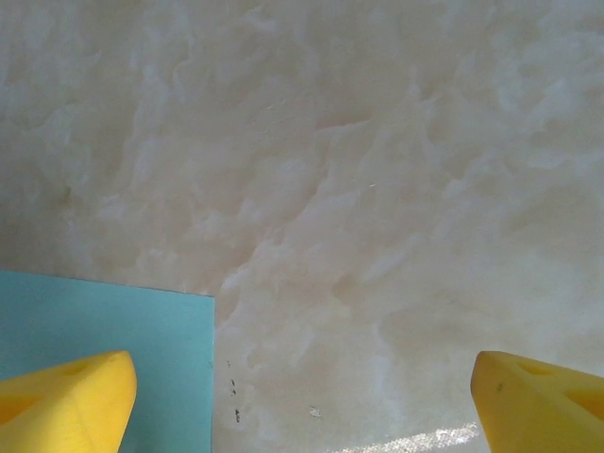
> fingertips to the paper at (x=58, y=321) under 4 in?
no
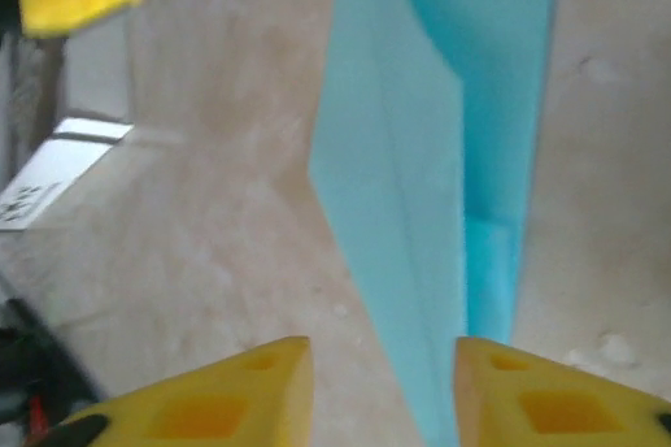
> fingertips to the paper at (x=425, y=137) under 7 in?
yes
